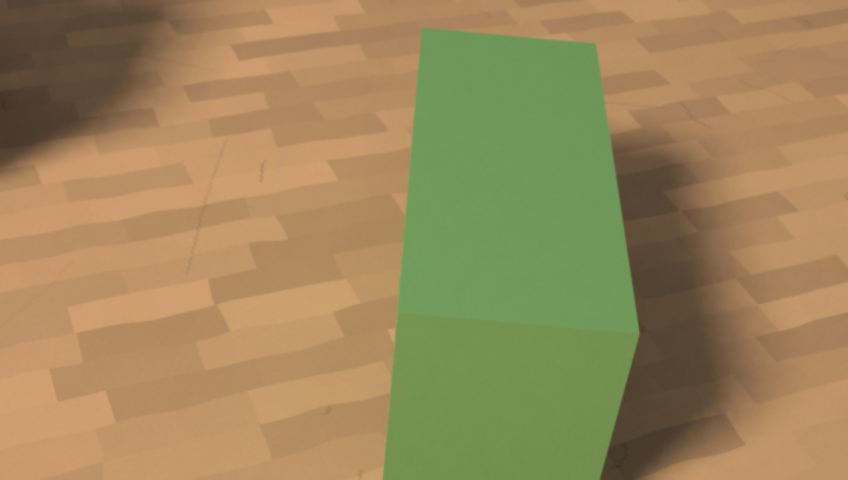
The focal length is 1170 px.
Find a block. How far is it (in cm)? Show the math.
Pixel: (509, 267)
Edges: (402, 253), (629, 272)
Apparent span = sqrt((629 - 402)**2 + (272 - 253)**2) = 228 px
True span ~ 4.2 cm
Distance from the camera = focal length * true span / apparent span = 1170 * 4.2 / 228 = 21.6 cm
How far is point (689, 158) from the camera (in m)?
0.34
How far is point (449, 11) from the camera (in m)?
0.40
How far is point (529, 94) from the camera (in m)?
0.26
